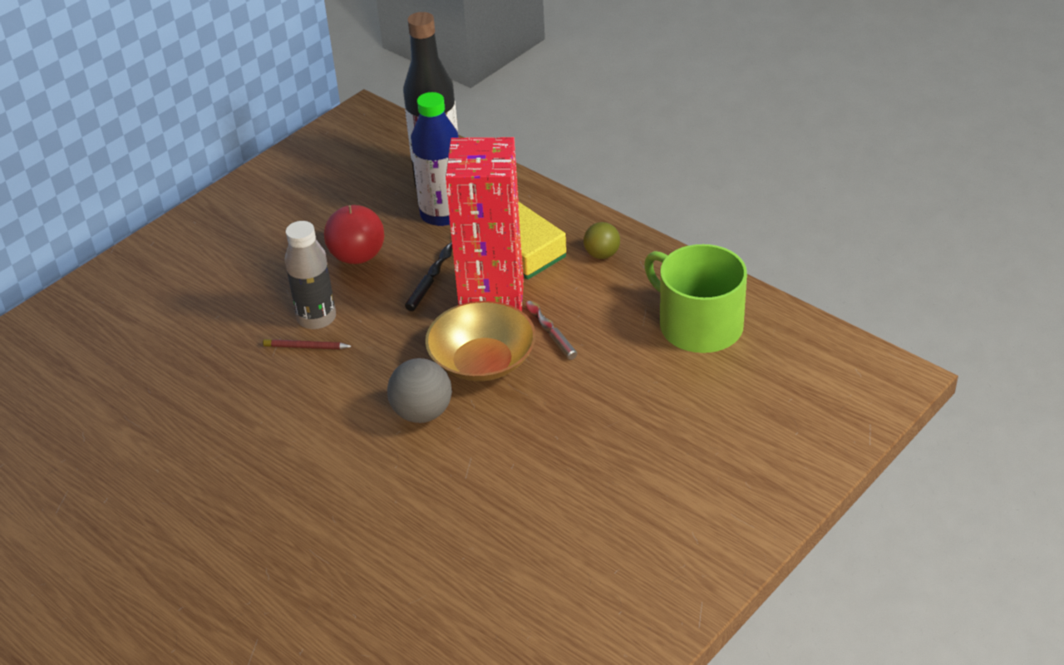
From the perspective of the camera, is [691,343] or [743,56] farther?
[743,56]

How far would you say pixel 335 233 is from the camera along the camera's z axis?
5.720 ft

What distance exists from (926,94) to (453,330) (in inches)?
88.60

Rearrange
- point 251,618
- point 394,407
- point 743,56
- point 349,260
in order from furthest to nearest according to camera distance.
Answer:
1. point 743,56
2. point 349,260
3. point 394,407
4. point 251,618

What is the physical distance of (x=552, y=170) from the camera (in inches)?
135.37

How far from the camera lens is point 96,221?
1888mm

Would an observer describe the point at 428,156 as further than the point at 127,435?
Yes

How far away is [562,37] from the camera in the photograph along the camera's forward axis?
3.851 m

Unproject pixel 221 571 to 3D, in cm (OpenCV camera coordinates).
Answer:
(-29.7, 22.9, 145.4)

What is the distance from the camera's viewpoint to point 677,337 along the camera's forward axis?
1.645 m

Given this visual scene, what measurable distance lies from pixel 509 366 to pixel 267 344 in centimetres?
28.3

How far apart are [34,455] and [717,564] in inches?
28.08

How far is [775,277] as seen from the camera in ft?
10.281

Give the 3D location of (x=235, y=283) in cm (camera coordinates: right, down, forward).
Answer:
(-34.5, -5.7, 176.8)

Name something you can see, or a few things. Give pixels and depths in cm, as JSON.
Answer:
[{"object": "bowl", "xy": [480, 340], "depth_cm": 167.1}]

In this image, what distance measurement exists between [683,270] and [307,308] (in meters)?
0.419

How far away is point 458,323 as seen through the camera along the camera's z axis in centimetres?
167.1

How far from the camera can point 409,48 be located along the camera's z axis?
377.4cm
